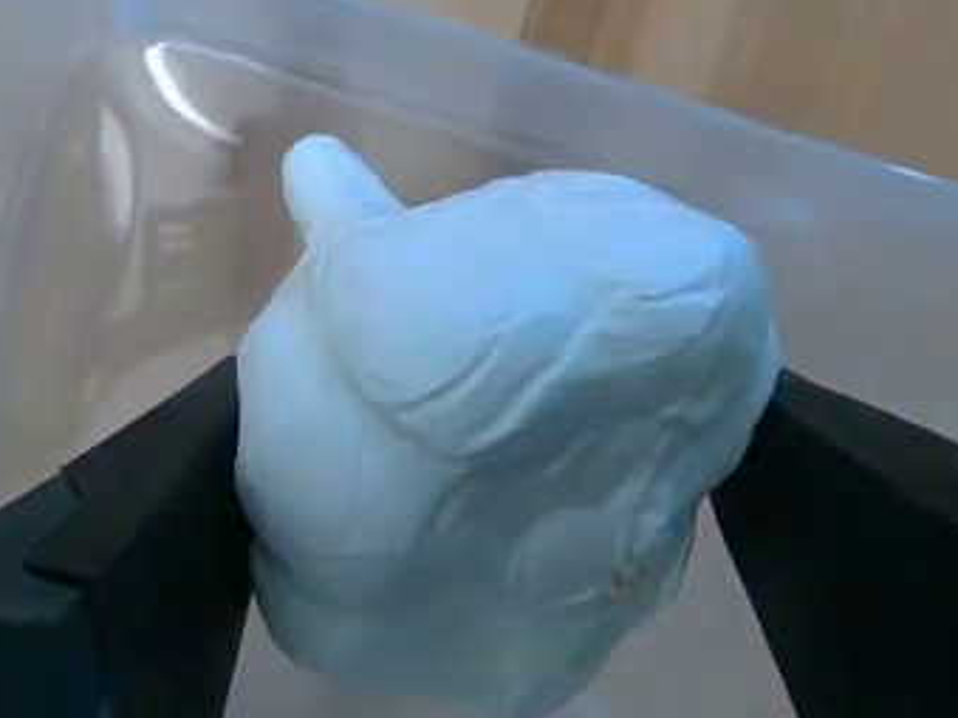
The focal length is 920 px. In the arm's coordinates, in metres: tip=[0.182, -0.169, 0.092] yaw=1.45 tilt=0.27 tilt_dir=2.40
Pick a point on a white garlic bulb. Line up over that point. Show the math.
White garlic bulb: pixel (501, 428)
Going straight down, the gripper lands at: (476, 400)
Error right in the picture ~ -0.006 m (measured parallel to the ground, though from here the point appears right of the landing spot)
Error up in the picture ~ 0.009 m (measured parallel to the ground, though from here the point appears below the landing spot)
Picture right, in the arm's axes = (cos(yaw), sin(yaw)) = (cos(1.45), sin(1.45)) = (0.121, 0.993)
Picture up, in the arm's axes = (-sin(yaw), cos(yaw)) = (-0.993, 0.121)
Move = error right * picture right + error up * picture up = -0.006 * (0.121, 0.993) + 0.009 * (-0.993, 0.121) = (-0.010, -0.005) m
Target = tip + move = (0.182, -0.169) + (-0.010, -0.005) = (0.172, -0.174) m
Length of the move = sqrt((-0.010)**2 + (-0.005)**2) = 0.011 m
Already lined up (within 0.02 m)? 0.011 < 0.02, so yes
